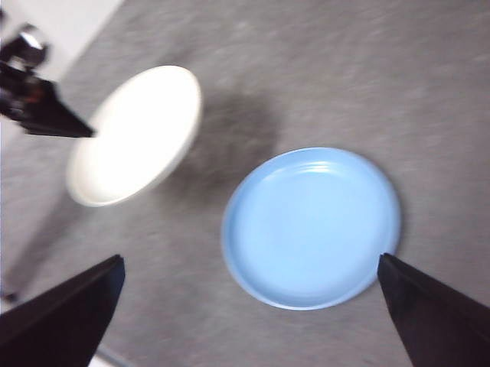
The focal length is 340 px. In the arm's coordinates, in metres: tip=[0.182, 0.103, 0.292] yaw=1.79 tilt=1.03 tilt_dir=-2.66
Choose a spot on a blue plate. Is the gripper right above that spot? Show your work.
Blue plate: at (311, 219)
Going straight down, the gripper lands at: (365, 364)
Error right in the image ≈ -0.032 m
Error up in the image ≈ 0.154 m
Image right, in the arm's axes = (cos(yaw), sin(yaw)) = (cos(1.79), sin(1.79)) = (-0.217, 0.976)
Image up, in the arm's axes = (-sin(yaw), cos(yaw)) = (-0.976, -0.217)
Move = error right * image right + error up * image up = -0.032 * (-0.217, 0.976) + 0.154 * (-0.976, -0.217) = (-0.143, -0.065) m
Goal = tip + move = (0.182, 0.103) + (-0.143, -0.065) = (0.039, 0.038) m
Distance to move = sqrt((-0.143)^2 + (-0.065)^2) = 0.157 m
Lined up (within 0.02 m)? 0.157 >= 0.02, so no
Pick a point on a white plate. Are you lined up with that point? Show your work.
White plate: at (145, 124)
Going straight down, the gripper lands at: (365, 364)
Error right in the image ≈ -0.208 m
Error up in the image ≈ 0.269 m
Image right, in the arm's axes = (cos(yaw), sin(yaw)) = (cos(1.79), sin(1.79)) = (-0.217, 0.976)
Image up, in the arm's axes = (-sin(yaw), cos(yaw)) = (-0.976, -0.217)
Move = error right * image right + error up * image up = -0.208 * (-0.217, 0.976) + 0.269 * (-0.976, -0.217) = (-0.217, -0.261) m
Goal = tip + move = (0.182, 0.103) + (-0.217, -0.261) = (-0.035, -0.158) m
Distance to move = sqrt((-0.217)^2 + (-0.261)^2) = 0.339 m
Lined up (within 0.02 m)? 0.339 >= 0.02, so no
